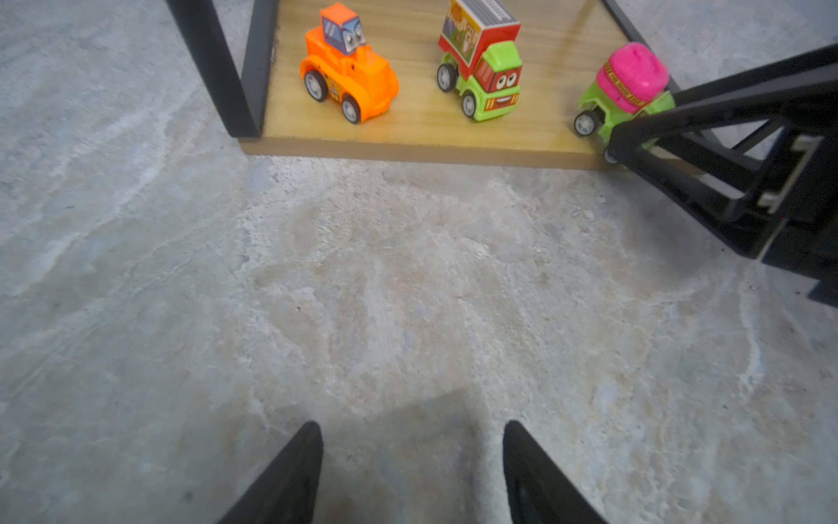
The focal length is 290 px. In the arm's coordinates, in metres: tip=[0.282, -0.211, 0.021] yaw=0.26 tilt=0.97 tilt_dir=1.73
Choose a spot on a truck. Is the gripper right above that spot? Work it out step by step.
Truck: at (481, 64)
Spot straight below the gripper: (404, 438)
Gap right in the picture ≈ 0.033 m
Gap up in the picture ≈ 0.156 m
Picture right, in the arm's axes = (cos(yaw), sin(yaw)) = (cos(0.26), sin(0.26)) = (0.966, 0.257)
Picture up, in the arm's axes = (-sin(yaw), cos(yaw)) = (-0.257, 0.966)
Move = gap right × picture right + gap up × picture up = 0.033 × (0.966, 0.257) + 0.156 × (-0.257, 0.966) = (-0.008, 0.159) m
Target = tip + move = (0.282, -0.211) + (-0.008, 0.159) = (0.274, -0.052) m
Distance to move = √((-0.008)² + 0.159²) = 0.159 m
Lined up (within 0.02 m)? 0.159 ≥ 0.02, so no
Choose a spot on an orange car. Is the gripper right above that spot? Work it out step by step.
Orange car: at (345, 71)
Spot straight below the gripper: (404, 438)
Gap right in the picture ≈ -0.033 m
Gap up in the picture ≈ 0.140 m
Picture right, in the arm's axes = (cos(yaw), sin(yaw)) = (cos(0.26), sin(0.26)) = (0.966, 0.257)
Picture up, in the arm's axes = (-sin(yaw), cos(yaw)) = (-0.257, 0.966)
Move = gap right × picture right + gap up × picture up = -0.033 × (0.966, 0.257) + 0.140 × (-0.257, 0.966) = (-0.068, 0.127) m
Target = tip + move = (0.282, -0.211) + (-0.068, 0.127) = (0.214, -0.084) m
Distance to move = √((-0.068)² + 0.127²) = 0.144 m
Lined up (within 0.02 m)? 0.144 ≥ 0.02, so no
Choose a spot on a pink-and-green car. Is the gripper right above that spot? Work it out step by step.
Pink-and-green car: at (624, 95)
Spot straight below the gripper: (404, 438)
Gap right in the picture ≈ 0.106 m
Gap up in the picture ≈ 0.142 m
Picture right, in the arm's axes = (cos(yaw), sin(yaw)) = (cos(0.26), sin(0.26)) = (0.966, 0.257)
Picture up, in the arm's axes = (-sin(yaw), cos(yaw)) = (-0.257, 0.966)
Move = gap right × picture right + gap up × picture up = 0.106 × (0.966, 0.257) + 0.142 × (-0.257, 0.966) = (0.066, 0.164) m
Target = tip + move = (0.282, -0.211) + (0.066, 0.164) = (0.348, -0.047) m
Distance to move = √(0.066² + 0.164²) = 0.177 m
Lined up (within 0.02 m)? 0.177 ≥ 0.02, so no
